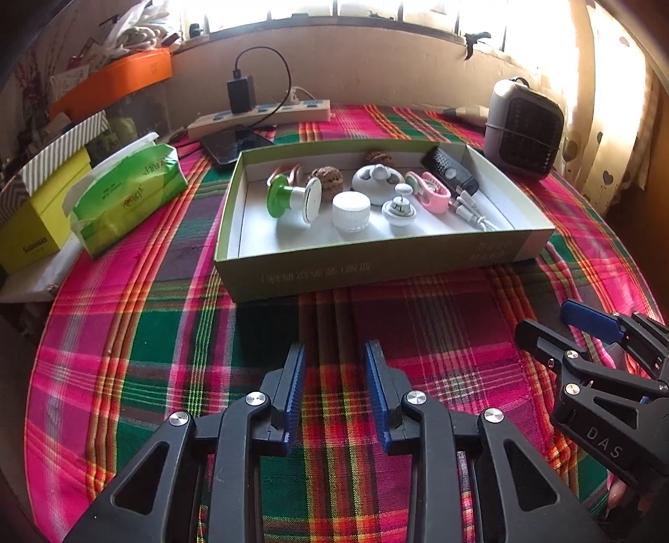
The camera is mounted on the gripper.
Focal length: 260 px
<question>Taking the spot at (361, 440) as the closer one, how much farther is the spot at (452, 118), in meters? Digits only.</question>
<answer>0.318</answer>
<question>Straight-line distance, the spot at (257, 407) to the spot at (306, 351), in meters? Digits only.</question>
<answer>0.056</answer>
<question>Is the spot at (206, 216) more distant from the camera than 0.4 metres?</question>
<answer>no</answer>
